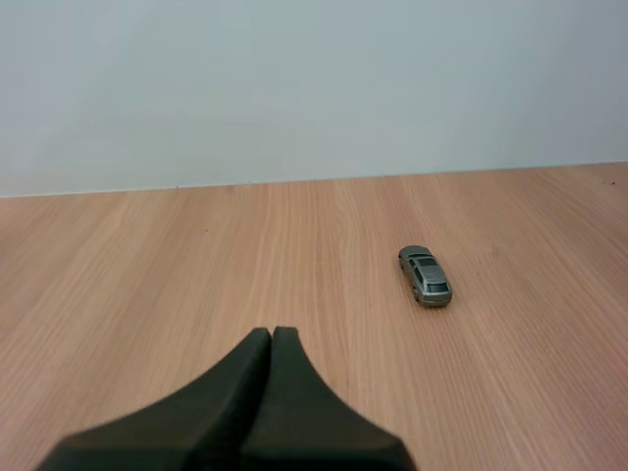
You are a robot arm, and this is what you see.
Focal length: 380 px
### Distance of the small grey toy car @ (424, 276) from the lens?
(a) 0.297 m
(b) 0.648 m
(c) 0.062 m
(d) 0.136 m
a

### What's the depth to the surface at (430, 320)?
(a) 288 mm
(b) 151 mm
a

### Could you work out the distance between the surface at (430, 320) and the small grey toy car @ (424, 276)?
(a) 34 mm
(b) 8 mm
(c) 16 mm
a

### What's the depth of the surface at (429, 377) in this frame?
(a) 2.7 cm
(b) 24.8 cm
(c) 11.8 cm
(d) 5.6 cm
b

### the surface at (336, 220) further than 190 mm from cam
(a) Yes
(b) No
a

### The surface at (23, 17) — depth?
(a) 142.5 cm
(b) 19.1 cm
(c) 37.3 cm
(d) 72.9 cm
c

